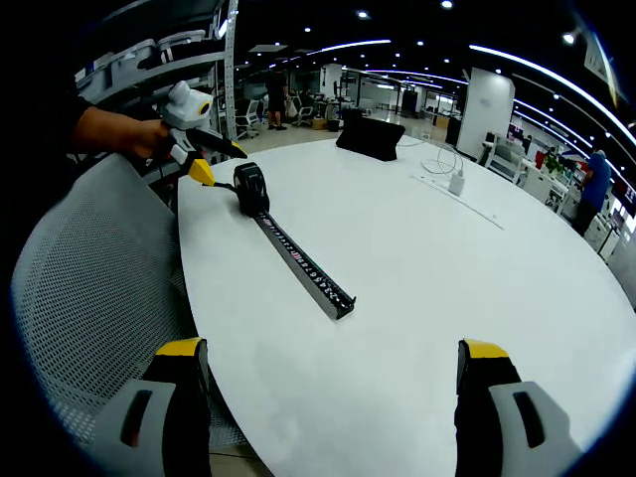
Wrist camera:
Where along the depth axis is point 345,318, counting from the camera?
Approximately 22.0 cm.
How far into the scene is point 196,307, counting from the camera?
Approximately 21.6 cm.
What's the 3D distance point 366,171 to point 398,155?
Approximately 26.5 cm.
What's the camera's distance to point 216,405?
Approximately 13.6 cm.
